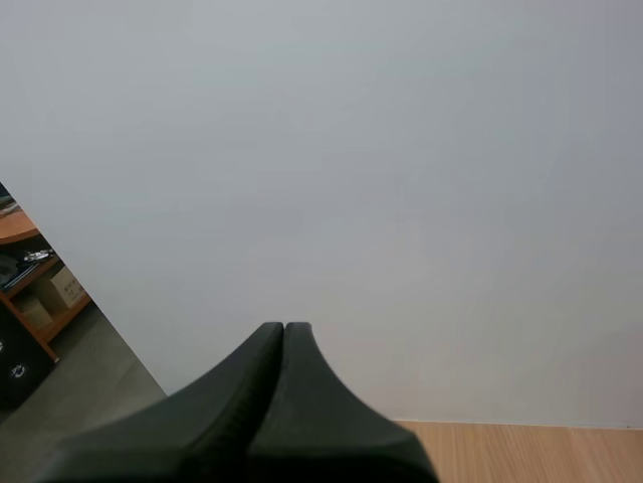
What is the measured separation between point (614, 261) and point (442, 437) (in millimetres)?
289

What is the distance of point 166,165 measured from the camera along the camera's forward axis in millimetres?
351

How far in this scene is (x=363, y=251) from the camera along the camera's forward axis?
367mm

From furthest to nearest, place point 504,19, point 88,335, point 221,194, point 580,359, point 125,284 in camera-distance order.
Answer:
1. point 88,335
2. point 125,284
3. point 580,359
4. point 221,194
5. point 504,19

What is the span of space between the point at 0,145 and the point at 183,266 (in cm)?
20.2

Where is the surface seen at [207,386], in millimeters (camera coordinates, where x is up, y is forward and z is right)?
(-29, 77, -24)

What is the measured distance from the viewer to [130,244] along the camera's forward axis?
1.360 feet

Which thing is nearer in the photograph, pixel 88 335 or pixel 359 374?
pixel 359 374

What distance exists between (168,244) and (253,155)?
0.15m

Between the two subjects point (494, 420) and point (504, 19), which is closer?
point (504, 19)

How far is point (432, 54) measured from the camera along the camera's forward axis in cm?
26.5

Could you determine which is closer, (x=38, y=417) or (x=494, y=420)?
(x=494, y=420)

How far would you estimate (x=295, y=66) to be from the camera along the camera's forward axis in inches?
11.20

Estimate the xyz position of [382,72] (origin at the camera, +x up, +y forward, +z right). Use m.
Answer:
(0.119, 0.277, 0.038)

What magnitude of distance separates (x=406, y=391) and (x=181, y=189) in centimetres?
34.7

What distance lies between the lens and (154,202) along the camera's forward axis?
0.38 metres

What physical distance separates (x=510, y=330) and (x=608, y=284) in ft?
0.31

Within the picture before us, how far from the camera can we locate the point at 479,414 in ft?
1.55

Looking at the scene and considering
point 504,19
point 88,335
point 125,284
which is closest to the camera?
point 504,19

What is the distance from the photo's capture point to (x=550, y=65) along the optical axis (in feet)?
0.84

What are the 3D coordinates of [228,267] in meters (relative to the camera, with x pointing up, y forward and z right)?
(-0.028, 0.409, -0.105)

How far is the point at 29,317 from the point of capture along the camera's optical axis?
210.6cm

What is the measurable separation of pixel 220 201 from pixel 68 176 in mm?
156
